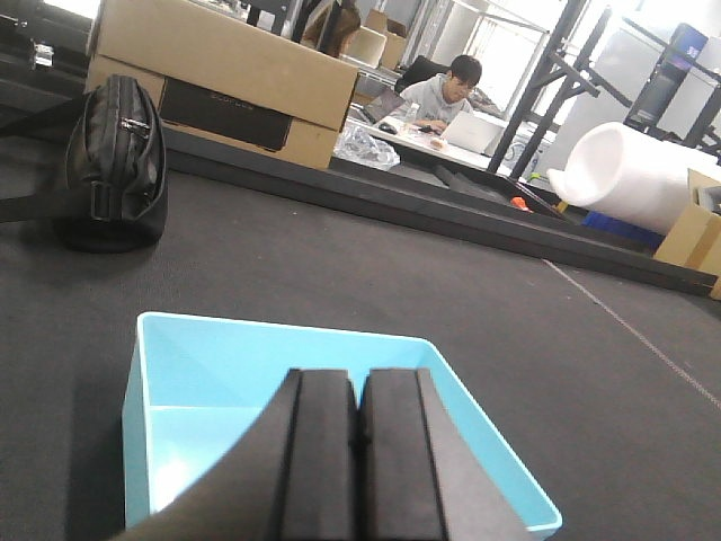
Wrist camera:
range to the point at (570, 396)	85.3 centimetres
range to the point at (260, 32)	97.0 centimetres
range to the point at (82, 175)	67.1 centimetres
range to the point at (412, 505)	7.6 centimetres
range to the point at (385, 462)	8.4 centimetres
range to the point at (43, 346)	51.6 centimetres
